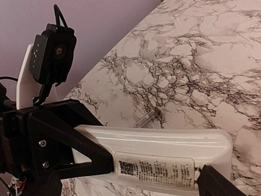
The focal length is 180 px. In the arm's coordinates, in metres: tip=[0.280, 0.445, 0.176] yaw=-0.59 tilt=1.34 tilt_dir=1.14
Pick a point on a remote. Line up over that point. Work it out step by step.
Remote: pixel (173, 145)
Spot straight below the gripper: (152, 190)
Error right in the picture: about 0.025 m
Error up in the picture: about 0.020 m
Picture right, in the arm's axes = (cos(yaw), sin(yaw)) = (cos(-0.59), sin(-0.59)) = (0.831, -0.556)
Picture up, in the arm's axes = (-sin(yaw), cos(yaw)) = (0.556, 0.831)
Move = error right * picture right + error up * picture up = 0.025 * (0.831, -0.556) + 0.020 * (0.556, 0.831) = (0.032, 0.003) m
New position = tip + move = (0.280, 0.445) + (0.032, 0.003) = (0.312, 0.448) m
Length of the move = sqrt(0.032^2 + 0.003^2) = 0.032 m
Lined up before the move (within 0.02 m)? 0.032 >= 0.02, so no
